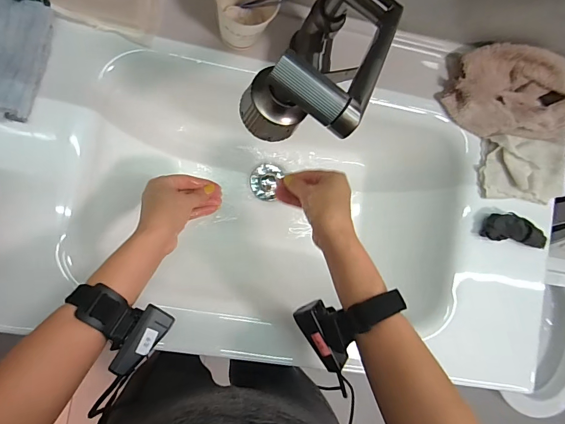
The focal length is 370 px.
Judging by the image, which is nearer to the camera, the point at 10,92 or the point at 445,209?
the point at 10,92

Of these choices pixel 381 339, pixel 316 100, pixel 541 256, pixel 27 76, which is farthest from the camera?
pixel 541 256

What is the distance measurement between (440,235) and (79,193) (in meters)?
0.51

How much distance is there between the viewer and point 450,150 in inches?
22.43

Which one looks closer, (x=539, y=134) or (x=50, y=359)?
(x=50, y=359)

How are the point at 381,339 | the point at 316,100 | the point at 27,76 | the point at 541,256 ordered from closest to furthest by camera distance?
the point at 316,100 → the point at 381,339 → the point at 27,76 → the point at 541,256

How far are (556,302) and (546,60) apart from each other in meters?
0.91

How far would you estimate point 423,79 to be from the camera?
1.861 ft

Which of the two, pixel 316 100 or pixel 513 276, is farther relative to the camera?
pixel 513 276

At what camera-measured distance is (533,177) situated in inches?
21.72

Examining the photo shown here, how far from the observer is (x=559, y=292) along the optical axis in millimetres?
1154

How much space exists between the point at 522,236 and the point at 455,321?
174 mm

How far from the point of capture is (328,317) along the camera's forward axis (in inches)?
14.95

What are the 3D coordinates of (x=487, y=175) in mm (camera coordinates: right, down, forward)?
(286, -51, 553)

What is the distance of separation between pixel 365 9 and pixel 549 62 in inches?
12.44

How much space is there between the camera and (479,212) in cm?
55.3

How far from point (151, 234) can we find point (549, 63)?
0.56 m

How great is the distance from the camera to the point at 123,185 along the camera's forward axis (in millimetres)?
510

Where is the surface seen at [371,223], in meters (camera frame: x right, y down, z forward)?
(0.146, 0.020, 0.634)

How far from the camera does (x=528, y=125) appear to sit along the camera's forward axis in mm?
547

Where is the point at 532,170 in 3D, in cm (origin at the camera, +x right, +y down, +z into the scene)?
(34.4, -5.7, 54.9)

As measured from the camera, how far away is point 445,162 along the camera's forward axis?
1.880ft

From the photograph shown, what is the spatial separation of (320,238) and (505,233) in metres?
0.28
